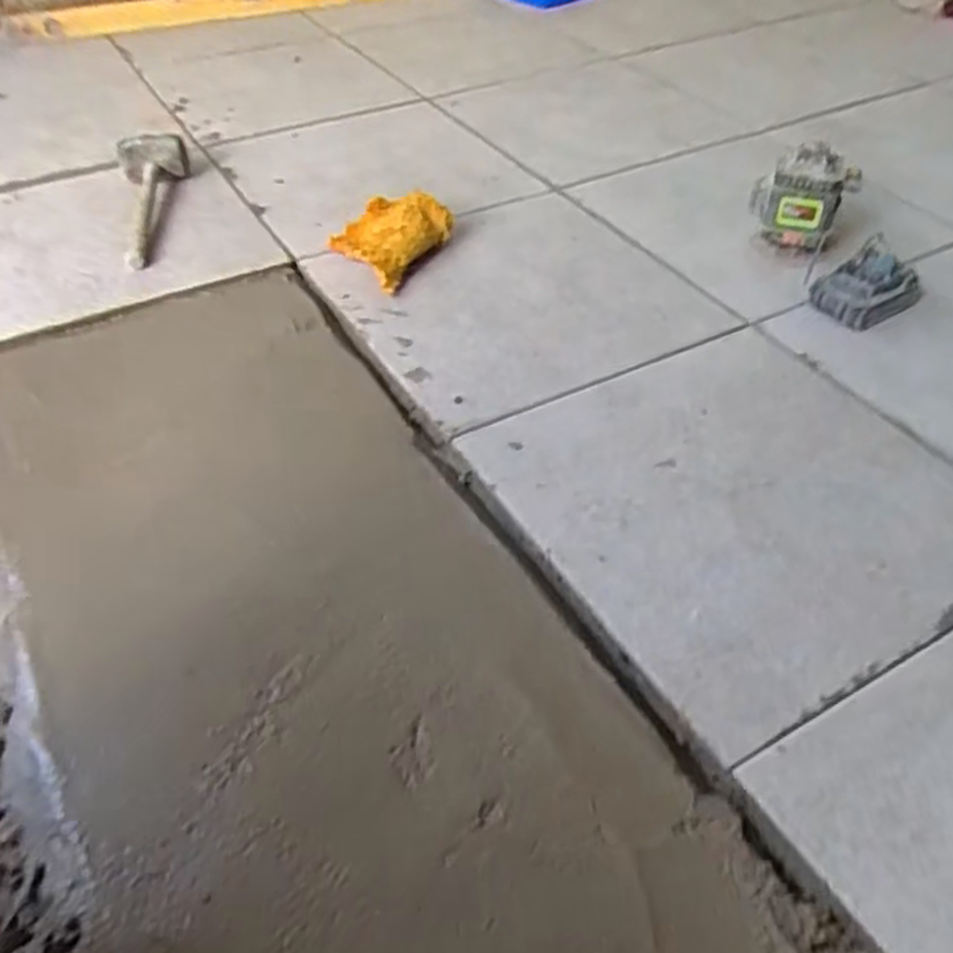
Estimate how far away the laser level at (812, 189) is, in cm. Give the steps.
Edges: (832, 148), (770, 241)
Real span: about 14.0 cm
Apparent span = sqrt((832 - 770)^2 + (241 - 148)^2) = 112 px
Focal length: about 850 px
Distance from the camera = focal length * real span / apparent span = 850 * 14.0 / 112 = 106.2 cm
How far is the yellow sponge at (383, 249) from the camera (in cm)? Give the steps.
Edges: (429, 194), (360, 263)
Real span: about 12.2 cm
Apparent span = sqrt((429 - 360)^2 + (263 - 194)^2) = 98 px
Distance from the camera = focal length * real span / apparent span = 850 * 12.2 / 98 = 105.8 cm
